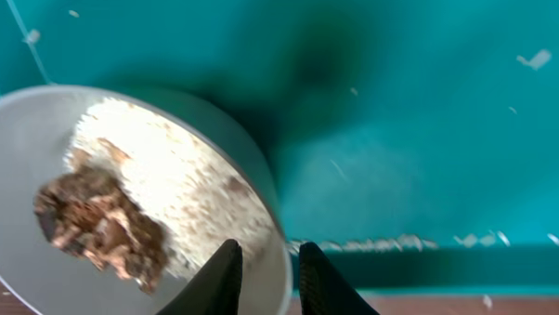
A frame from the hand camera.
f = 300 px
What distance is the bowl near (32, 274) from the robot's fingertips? 3.9 in away.
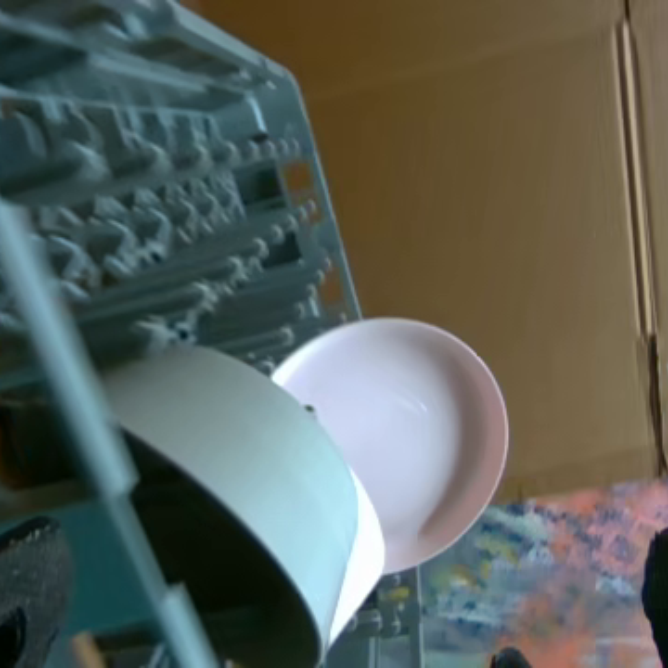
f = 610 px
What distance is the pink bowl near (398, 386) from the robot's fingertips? 12.8 in away.
